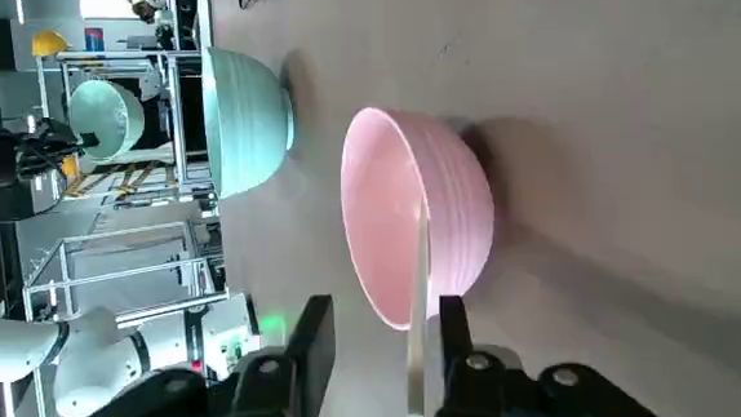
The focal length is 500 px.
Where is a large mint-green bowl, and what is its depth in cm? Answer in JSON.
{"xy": [248, 106], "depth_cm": 59.0}
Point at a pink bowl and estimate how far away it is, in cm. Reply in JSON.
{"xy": [380, 182], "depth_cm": 32.2}
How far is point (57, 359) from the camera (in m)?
1.03
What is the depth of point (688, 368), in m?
0.17
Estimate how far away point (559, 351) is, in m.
0.23
